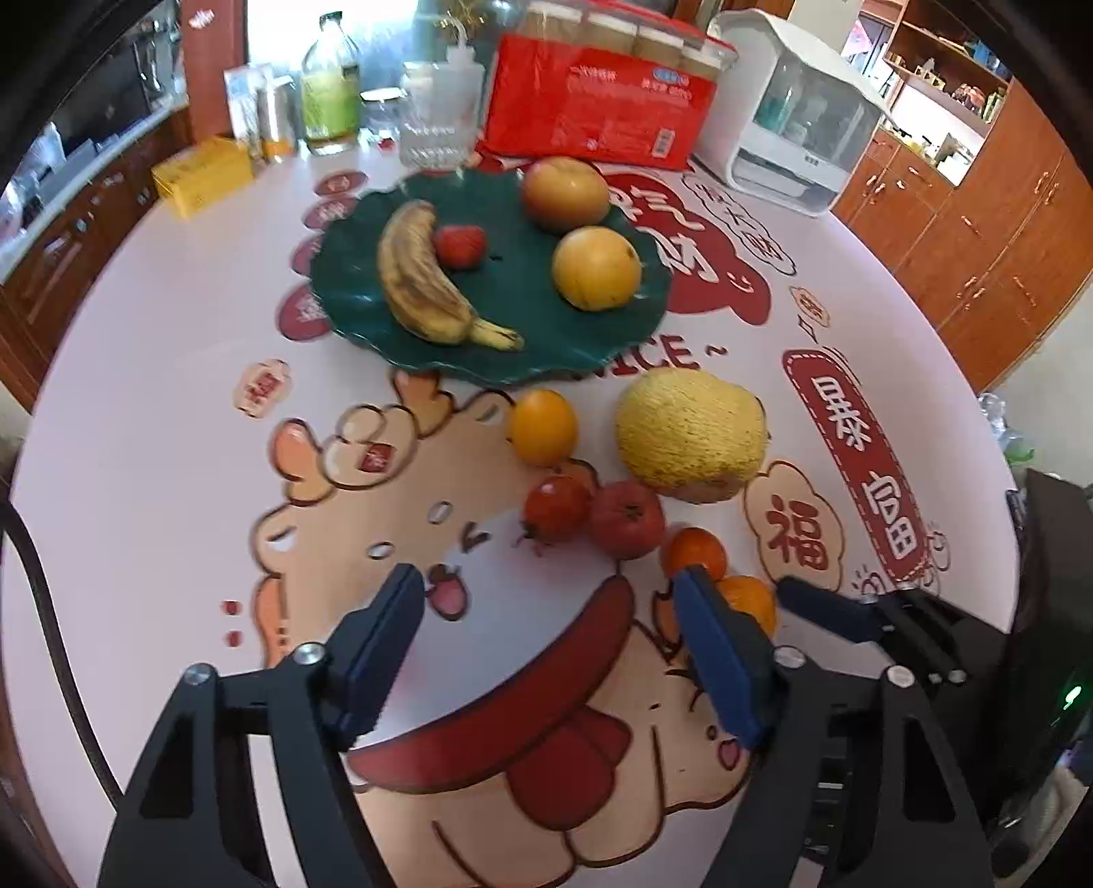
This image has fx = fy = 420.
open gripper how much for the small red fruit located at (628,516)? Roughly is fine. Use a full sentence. The real-world width of the small red fruit located at (628,516) is close to 31 mm.
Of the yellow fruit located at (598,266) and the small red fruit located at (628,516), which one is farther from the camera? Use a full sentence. Depth comparison of the small red fruit located at (628,516) and the yellow fruit located at (598,266): the farther is the yellow fruit.
